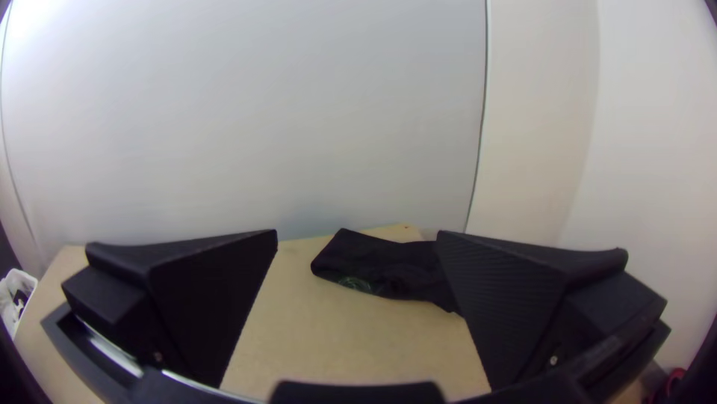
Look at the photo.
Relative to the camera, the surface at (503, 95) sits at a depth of 27 inches.
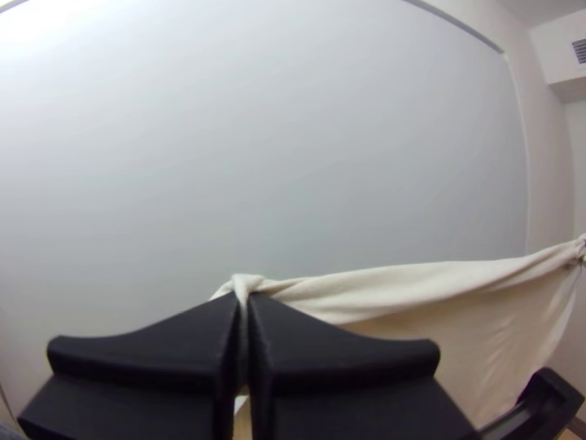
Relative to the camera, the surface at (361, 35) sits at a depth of 12 inches.
